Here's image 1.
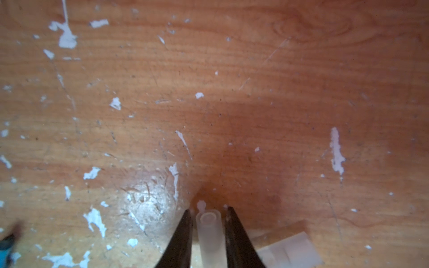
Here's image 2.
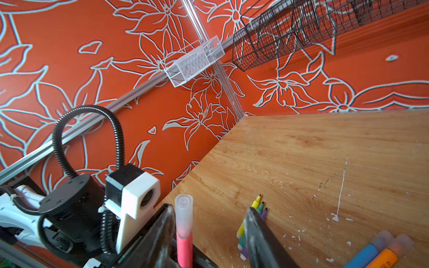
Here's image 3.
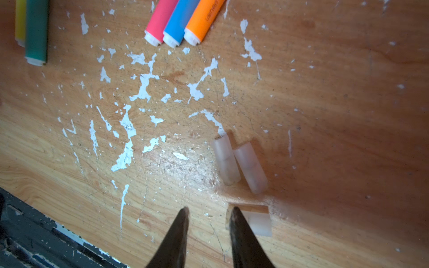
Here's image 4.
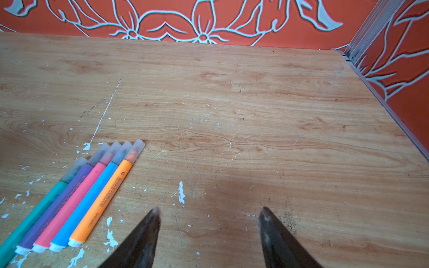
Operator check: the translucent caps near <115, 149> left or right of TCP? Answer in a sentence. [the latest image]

Horizontally, the translucent caps near <115, 149> is offset from the gripper to the left.

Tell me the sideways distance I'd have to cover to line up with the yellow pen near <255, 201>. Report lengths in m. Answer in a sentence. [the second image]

The arm's lateral step to align the jaws with the yellow pen near <255, 201> is 0.131 m right.

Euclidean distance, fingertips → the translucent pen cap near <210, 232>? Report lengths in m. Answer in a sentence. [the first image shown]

From the end effector fingertips to the translucent pen cap near <210, 232> it is 0.009 m.

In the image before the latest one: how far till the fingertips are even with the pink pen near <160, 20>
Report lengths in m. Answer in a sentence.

The gripper's remaining advance to be level with the pink pen near <160, 20> is 0.086 m.

